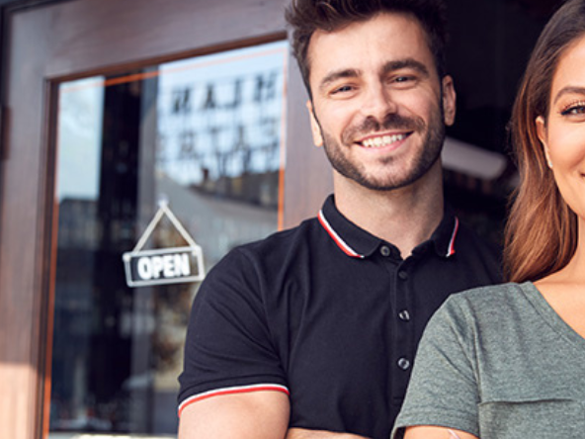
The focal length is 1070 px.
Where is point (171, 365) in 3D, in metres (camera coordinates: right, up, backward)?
(-0.33, -0.40, -3.01)

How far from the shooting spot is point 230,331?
191 cm

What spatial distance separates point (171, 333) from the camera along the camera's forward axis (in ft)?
9.86

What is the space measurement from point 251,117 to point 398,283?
3.21ft

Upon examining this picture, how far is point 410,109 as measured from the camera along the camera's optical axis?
2.05 meters

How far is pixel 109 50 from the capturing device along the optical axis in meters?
3.14

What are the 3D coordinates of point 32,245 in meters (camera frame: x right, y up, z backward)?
(-0.76, -0.08, -3.25)

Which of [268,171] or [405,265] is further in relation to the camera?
[268,171]

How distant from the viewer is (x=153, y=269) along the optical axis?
304cm

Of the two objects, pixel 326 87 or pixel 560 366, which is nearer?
pixel 560 366

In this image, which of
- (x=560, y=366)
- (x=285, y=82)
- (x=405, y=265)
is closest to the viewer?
(x=560, y=366)

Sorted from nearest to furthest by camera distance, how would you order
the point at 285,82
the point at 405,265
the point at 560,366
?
the point at 560,366 → the point at 405,265 → the point at 285,82

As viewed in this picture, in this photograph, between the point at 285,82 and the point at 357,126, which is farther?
the point at 285,82

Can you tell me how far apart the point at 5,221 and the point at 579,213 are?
7.22 feet

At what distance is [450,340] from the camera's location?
1.49 meters

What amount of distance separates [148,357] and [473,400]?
1.74 m

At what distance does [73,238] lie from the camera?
321cm

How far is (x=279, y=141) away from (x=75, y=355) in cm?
93

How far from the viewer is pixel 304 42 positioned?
7.28ft

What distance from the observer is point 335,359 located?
6.27ft

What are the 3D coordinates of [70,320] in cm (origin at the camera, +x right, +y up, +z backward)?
(-64, -29, -320)

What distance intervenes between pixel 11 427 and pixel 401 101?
5.76 feet

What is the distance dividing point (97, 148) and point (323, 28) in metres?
1.23
